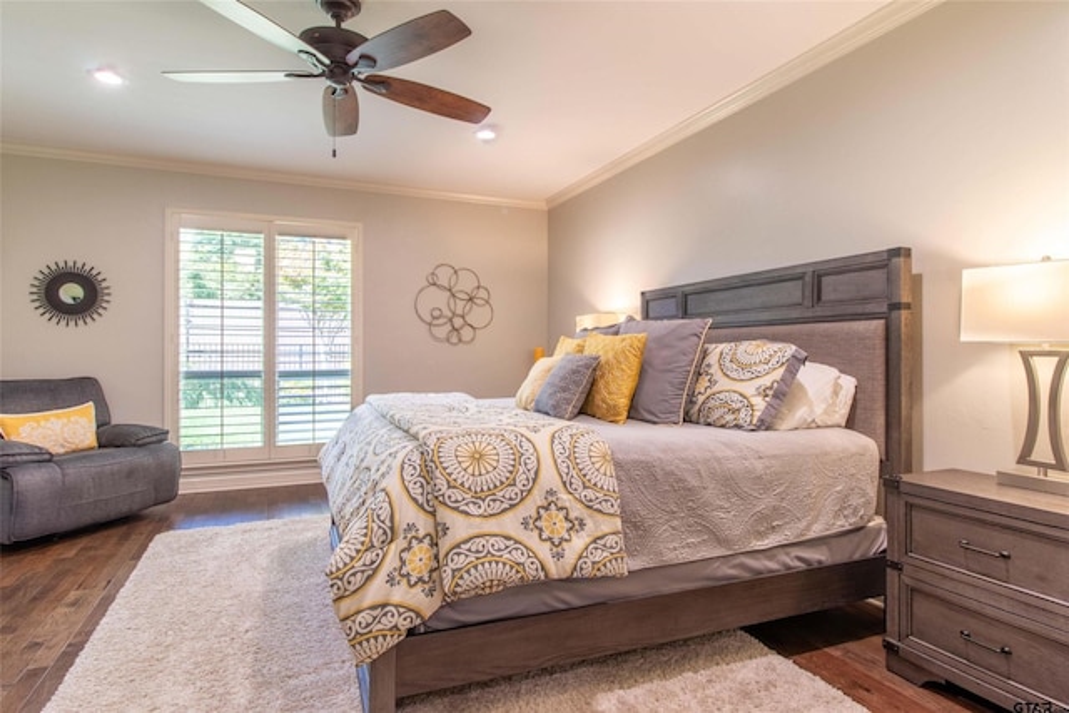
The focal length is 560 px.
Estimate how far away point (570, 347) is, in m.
3.195
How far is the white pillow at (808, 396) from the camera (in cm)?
237.7
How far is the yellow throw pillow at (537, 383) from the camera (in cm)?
291.9
